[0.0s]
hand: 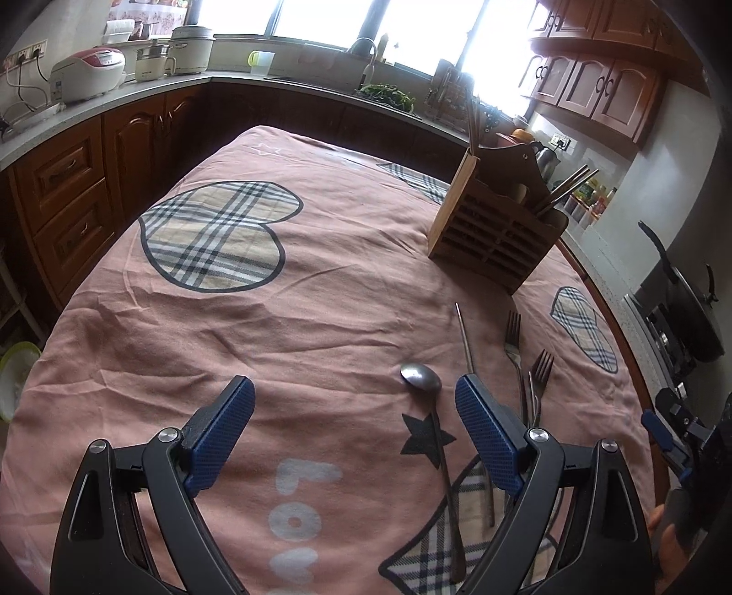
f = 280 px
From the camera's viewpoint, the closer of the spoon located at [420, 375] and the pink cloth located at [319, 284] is the spoon.
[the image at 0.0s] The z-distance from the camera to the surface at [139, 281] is 18.1 cm.
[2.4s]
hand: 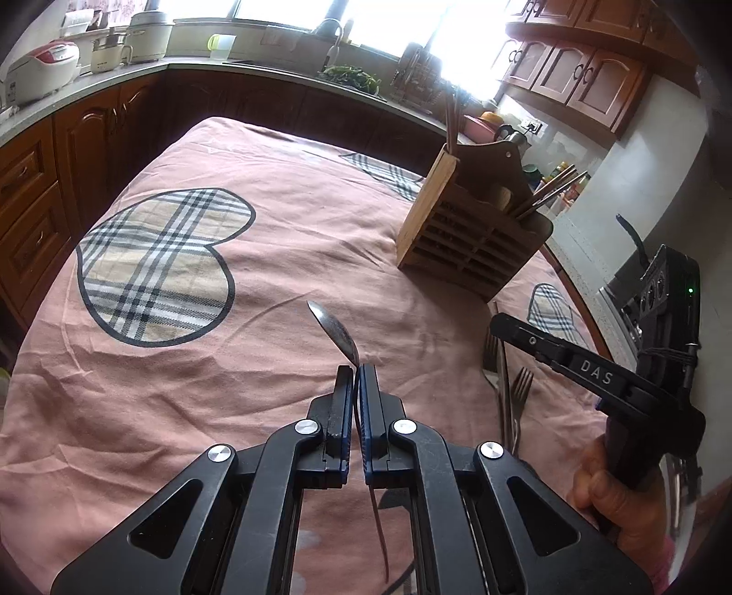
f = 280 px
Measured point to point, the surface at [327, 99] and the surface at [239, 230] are 111.8 cm apart.
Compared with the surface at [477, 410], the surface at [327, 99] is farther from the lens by 79.2 cm.
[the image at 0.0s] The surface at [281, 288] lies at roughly 22.9 cm from the camera.
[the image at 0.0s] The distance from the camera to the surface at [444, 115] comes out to 136.4 cm.
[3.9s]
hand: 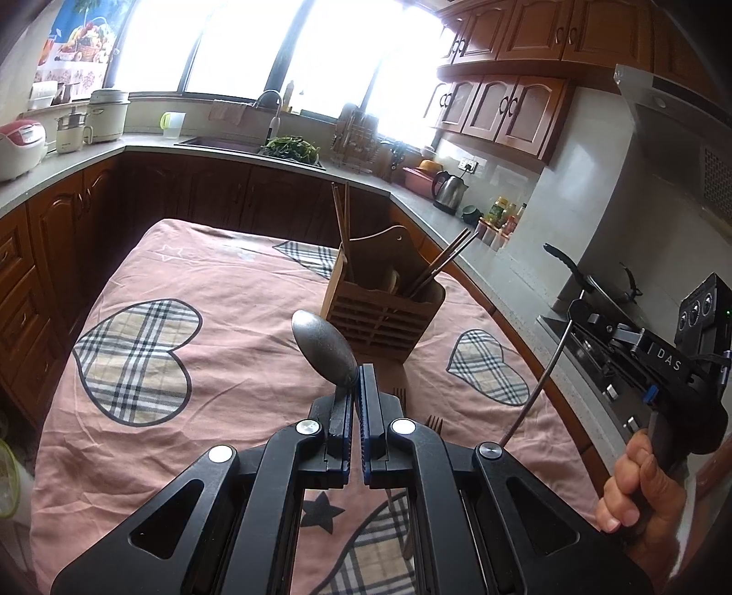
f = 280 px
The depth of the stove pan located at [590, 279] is 60.1 cm.
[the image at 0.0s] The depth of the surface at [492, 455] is 7.6 cm.
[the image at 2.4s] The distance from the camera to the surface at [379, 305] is 26.3 cm.
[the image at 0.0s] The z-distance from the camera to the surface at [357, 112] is 110.3 cm.
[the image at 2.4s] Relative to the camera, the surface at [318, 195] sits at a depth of 35.7 cm.
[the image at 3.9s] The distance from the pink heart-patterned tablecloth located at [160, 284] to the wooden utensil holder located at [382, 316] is 35.1 cm.
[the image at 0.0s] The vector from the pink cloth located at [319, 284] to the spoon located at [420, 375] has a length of 11.5 cm.
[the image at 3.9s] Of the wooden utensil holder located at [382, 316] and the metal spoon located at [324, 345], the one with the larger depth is the wooden utensil holder.
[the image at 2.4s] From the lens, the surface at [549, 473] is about 20.0 cm away.
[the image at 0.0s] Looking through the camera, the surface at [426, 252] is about 35.6 cm away.
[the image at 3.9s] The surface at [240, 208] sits 128.7 cm from the camera.
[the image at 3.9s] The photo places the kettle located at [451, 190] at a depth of 148.0 cm.
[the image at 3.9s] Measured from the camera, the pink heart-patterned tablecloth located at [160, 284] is 37.6 cm away.
